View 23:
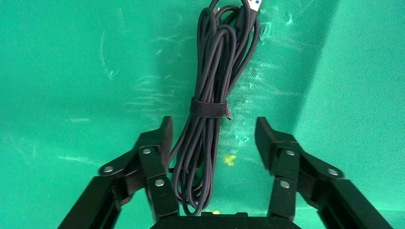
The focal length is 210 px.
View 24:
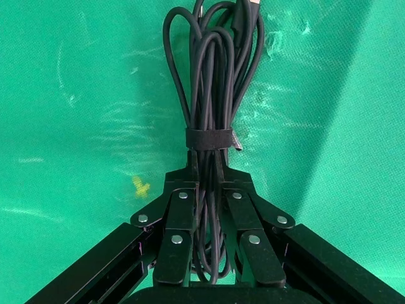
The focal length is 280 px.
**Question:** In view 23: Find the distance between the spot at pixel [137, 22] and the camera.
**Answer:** 17.3 centimetres

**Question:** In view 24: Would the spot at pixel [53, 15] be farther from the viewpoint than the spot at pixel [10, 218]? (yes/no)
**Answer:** No

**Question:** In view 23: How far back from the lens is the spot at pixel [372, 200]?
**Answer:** 18.4 centimetres

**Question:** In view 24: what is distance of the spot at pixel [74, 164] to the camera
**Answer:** 19.3 centimetres

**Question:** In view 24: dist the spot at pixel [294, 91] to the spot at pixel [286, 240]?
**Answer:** 10.3 centimetres

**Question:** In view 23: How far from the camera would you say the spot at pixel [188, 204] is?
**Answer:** 18.9 centimetres

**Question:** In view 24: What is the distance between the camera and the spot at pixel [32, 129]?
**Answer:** 19.0 centimetres

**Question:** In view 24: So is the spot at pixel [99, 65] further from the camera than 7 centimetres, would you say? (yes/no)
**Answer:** Yes

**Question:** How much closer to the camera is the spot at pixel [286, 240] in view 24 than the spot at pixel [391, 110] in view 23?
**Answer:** 6.5 centimetres

